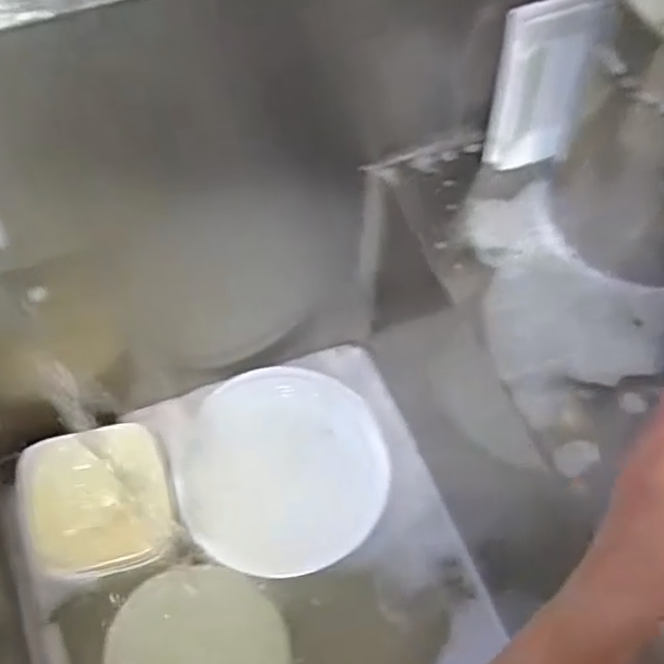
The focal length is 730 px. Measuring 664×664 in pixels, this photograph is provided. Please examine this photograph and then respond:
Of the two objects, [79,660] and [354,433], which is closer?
[79,660]

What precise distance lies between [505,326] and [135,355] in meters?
0.40

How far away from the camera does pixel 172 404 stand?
0.81m

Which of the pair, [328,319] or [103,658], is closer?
[103,658]

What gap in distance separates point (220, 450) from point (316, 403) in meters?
0.12

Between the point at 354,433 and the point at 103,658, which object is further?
the point at 354,433

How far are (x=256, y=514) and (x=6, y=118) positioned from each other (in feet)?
1.39

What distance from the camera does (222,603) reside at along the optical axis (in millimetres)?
693

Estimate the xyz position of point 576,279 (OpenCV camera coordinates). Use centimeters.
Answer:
(19.1, -3.5, 60.7)

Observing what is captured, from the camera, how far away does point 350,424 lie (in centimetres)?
78.7

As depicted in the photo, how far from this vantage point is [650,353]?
1.925 feet

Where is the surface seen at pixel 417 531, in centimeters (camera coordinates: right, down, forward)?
(8.8, 20.9, 73.1)

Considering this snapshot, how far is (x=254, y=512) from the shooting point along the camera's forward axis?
2.417 ft

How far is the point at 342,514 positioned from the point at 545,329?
0.29 meters

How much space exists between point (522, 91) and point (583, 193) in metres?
0.09

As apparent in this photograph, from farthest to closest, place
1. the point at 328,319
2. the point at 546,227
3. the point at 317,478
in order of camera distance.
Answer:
the point at 328,319
the point at 317,478
the point at 546,227

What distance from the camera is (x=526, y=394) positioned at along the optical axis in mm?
550

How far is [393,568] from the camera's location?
2.346 feet

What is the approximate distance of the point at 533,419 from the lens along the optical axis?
0.55 meters

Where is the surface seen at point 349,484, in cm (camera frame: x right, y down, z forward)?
(1.8, 16.5, 75.8)

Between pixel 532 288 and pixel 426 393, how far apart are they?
293mm

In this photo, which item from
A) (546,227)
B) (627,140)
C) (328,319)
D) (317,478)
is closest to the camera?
(627,140)

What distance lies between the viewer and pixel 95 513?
2.384ft
